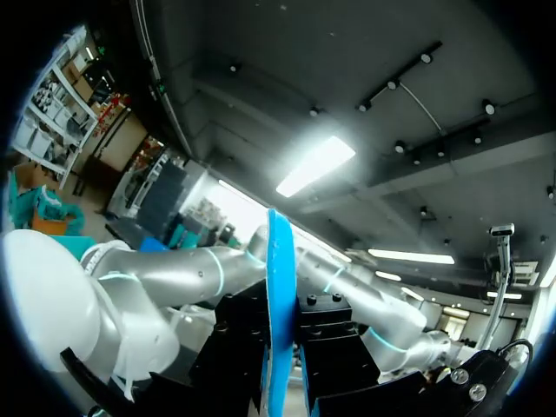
In this photo, of the spot at pixel (371,213) and the spot at pixel (237,113), the more distant one is the spot at pixel (371,213).
The extra depth of the spot at pixel (328,192) over the spot at pixel (138,248) is 2.45 m.
Between the spot at pixel (294,201) and the spot at pixel (427,254), the distance is 3.44 m.
